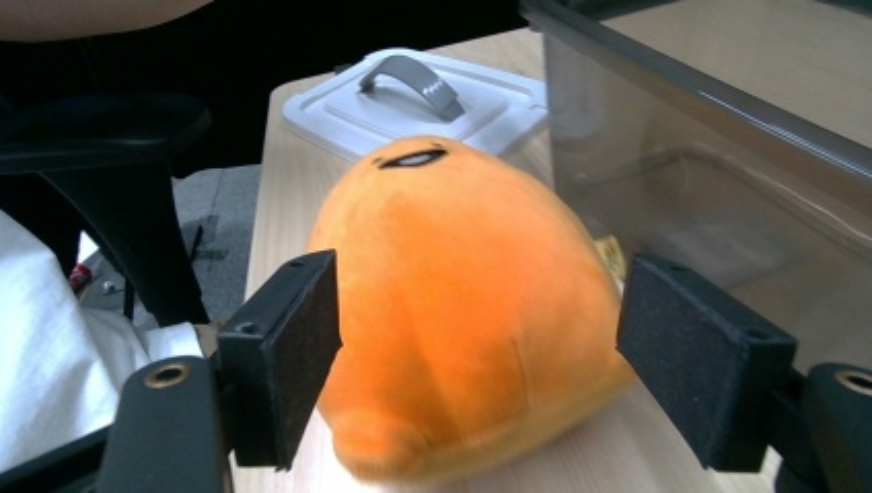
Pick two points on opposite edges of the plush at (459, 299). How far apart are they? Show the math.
Physical size ≈ 12.8 cm
Opposite edges: (428, 135), (490, 464)
Apparent size = √((490 − 428)² + (464 − 135)²) = 335 px
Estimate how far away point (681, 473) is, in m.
0.175
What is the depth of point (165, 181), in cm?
42.0
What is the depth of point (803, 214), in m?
0.123
